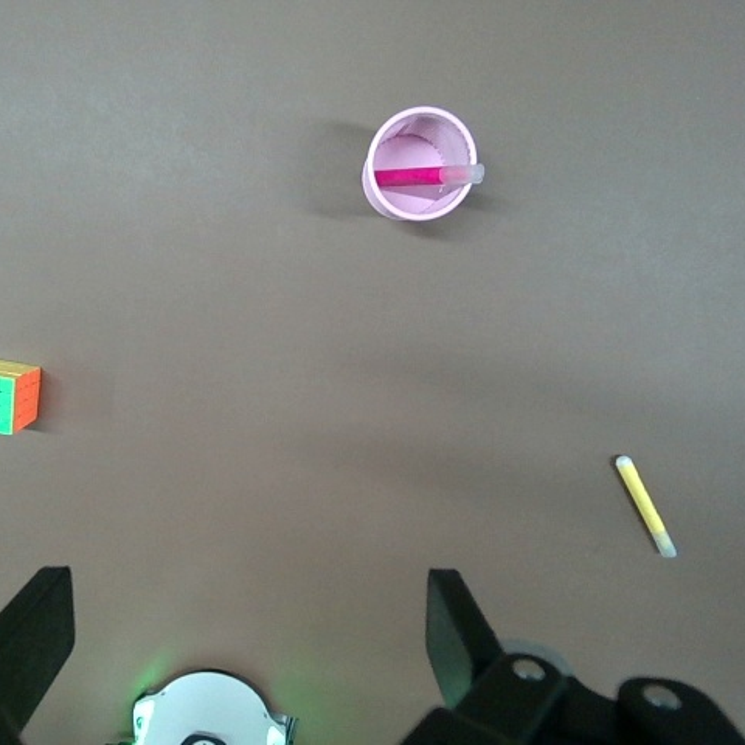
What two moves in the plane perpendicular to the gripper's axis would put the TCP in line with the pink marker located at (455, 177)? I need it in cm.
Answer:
14.7 to the right / 19.8 up
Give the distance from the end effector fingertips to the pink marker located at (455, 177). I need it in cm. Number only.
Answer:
42.7
